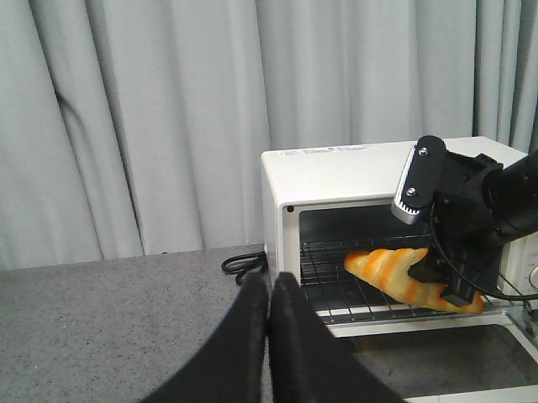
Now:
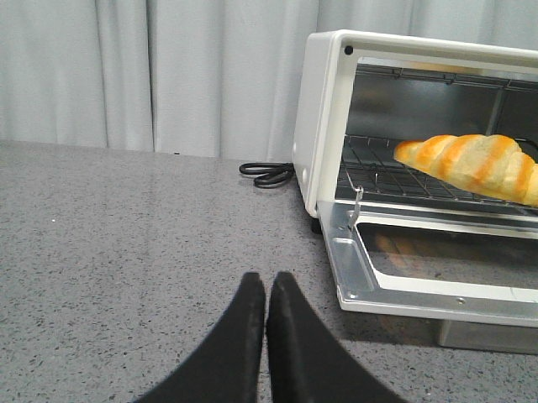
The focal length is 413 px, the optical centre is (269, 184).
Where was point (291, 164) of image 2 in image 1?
[264, 257]
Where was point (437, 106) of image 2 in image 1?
hidden
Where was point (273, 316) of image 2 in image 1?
on the gripper
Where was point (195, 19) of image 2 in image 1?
[161, 142]
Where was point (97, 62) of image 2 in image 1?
[81, 190]
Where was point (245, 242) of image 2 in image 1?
hidden
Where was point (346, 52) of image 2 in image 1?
[289, 210]
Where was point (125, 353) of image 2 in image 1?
out of view
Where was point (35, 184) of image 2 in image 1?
[48, 326]
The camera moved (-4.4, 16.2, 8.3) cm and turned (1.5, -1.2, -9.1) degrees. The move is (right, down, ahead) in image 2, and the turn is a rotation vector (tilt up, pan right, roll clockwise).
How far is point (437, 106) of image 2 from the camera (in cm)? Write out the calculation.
Match in image 1: hidden, so can't triangulate
Depth ≈ 58.9 cm
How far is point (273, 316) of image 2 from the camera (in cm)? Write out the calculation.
Match in image 1: it moves with the camera, so can't triangulate
Depth ≈ 9.3 cm
